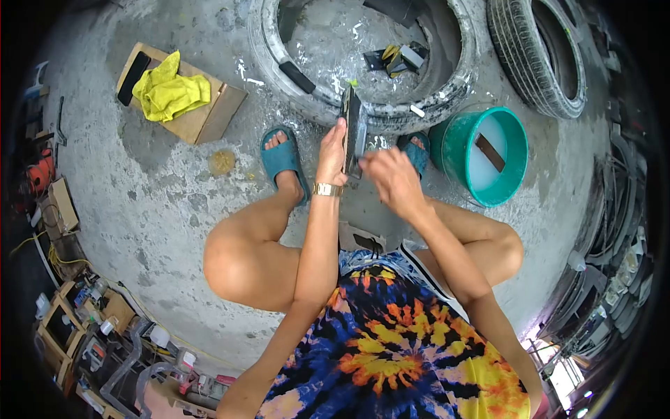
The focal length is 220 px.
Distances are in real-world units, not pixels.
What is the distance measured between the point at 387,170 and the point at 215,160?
55.9 cm

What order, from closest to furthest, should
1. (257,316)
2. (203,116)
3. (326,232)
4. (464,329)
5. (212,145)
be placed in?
(464,329)
(326,232)
(203,116)
(212,145)
(257,316)

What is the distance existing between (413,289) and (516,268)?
9.52 inches

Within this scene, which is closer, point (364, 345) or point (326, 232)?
point (364, 345)

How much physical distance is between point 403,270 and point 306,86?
45.6cm

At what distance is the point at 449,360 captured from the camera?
182 mm

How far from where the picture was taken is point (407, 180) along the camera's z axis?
1.116ft

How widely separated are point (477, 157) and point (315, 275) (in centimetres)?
54.9

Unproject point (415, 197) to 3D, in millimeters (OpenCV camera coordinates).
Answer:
(138, -15, 345)

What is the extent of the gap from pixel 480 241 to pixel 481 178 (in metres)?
0.235

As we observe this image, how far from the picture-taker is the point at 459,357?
0.182m

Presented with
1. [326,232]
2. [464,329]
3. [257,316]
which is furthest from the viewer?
[257,316]

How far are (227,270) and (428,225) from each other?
32.0 cm

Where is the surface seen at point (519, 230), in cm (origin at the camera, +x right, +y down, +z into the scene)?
(101.4, 13.3, 83.8)

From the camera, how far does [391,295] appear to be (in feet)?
1.229

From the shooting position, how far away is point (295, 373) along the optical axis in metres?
0.192

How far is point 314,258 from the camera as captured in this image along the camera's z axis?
0.367m

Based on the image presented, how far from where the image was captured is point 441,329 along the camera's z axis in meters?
0.247

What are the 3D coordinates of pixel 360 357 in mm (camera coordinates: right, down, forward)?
(34, 193, 225)

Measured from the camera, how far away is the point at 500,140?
50.7cm

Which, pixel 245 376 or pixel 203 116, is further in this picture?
pixel 203 116

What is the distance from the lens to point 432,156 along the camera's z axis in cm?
65.4
